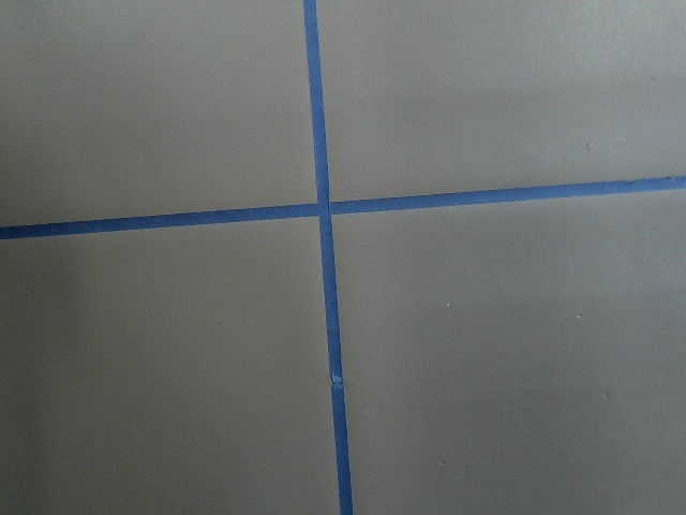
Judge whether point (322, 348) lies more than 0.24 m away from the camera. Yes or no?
yes
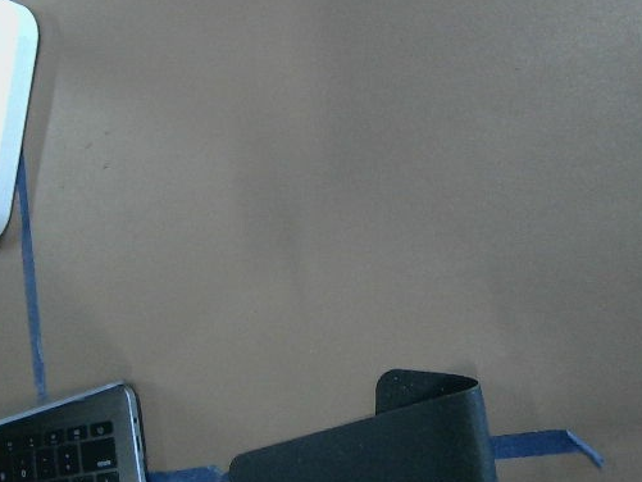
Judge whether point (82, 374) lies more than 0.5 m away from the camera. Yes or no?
no
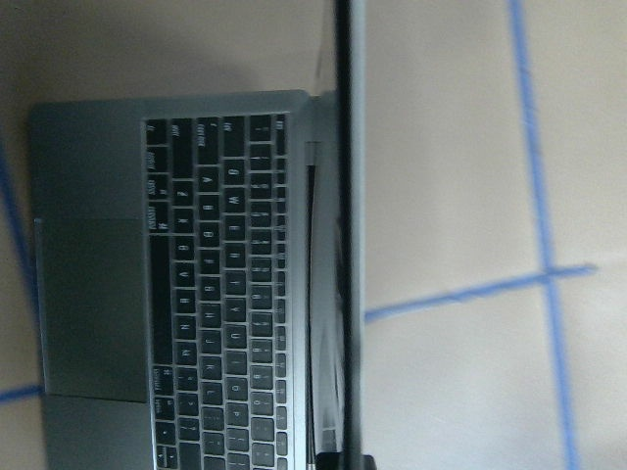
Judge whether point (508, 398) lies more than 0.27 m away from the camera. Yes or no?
yes
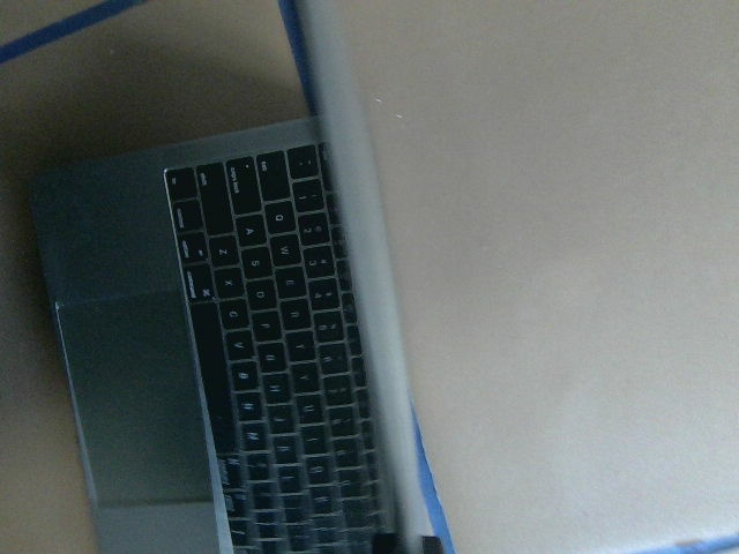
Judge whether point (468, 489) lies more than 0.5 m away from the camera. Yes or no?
no
